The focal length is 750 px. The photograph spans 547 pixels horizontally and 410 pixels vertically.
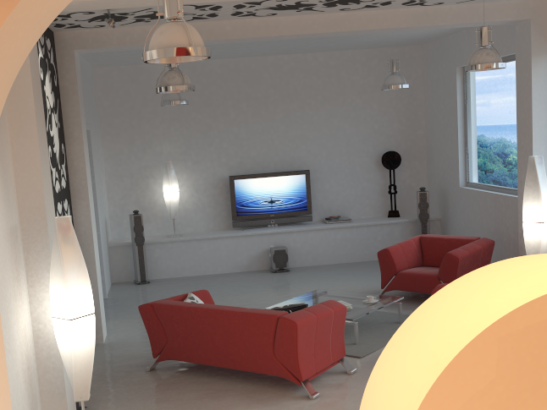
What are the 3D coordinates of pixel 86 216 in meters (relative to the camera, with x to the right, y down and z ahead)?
(-2.09, 0.13, 8.30)

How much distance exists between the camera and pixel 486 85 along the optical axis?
35.7 ft

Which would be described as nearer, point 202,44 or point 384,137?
point 202,44

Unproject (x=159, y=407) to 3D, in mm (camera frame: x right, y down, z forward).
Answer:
(-976, 1738, 6322)

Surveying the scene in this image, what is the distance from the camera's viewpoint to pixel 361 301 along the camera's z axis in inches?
335

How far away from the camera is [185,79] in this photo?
704cm

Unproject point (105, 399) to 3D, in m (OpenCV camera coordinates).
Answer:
(-1.51, 1.75, 6.58)

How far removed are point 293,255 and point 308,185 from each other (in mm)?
1228

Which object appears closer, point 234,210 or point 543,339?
point 543,339

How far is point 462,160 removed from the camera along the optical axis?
11.7 meters

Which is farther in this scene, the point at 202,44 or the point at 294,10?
the point at 294,10

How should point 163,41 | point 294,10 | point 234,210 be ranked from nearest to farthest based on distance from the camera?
1. point 163,41
2. point 294,10
3. point 234,210

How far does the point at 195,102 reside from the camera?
1259 cm

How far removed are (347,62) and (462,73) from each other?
2077 millimetres

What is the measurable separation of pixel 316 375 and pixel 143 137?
6975mm

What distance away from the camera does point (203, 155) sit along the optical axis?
500 inches

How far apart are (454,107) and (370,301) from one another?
4537 mm

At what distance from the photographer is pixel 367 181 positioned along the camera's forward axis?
43.0 feet

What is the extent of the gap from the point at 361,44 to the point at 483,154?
261cm

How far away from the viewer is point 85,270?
5332 mm

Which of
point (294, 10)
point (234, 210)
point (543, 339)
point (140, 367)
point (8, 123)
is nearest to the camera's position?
point (543, 339)

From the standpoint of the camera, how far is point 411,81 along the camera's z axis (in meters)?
13.0

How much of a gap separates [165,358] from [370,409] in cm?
466
